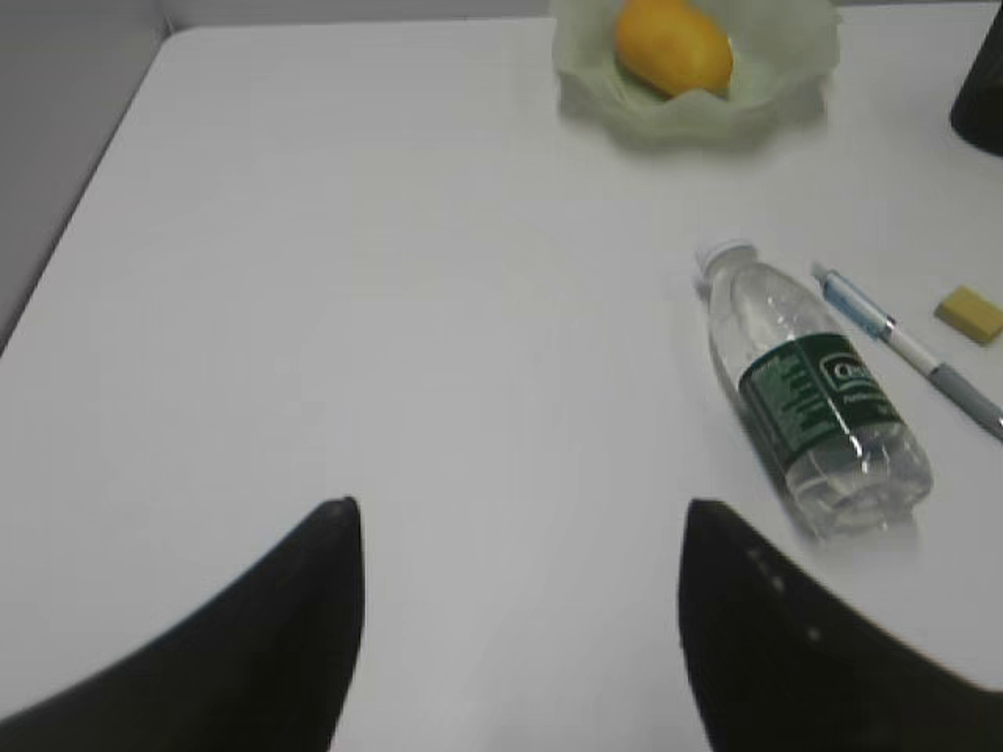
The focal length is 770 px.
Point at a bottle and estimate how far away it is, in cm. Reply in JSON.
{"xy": [854, 466], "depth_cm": 33.8}
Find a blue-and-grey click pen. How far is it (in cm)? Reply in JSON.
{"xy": [840, 290], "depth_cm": 45.3}
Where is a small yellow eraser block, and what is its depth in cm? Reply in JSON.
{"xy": [963, 309], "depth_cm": 43.9}
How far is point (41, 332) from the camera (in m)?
0.466
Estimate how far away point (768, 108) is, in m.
0.573
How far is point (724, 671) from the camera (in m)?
0.098
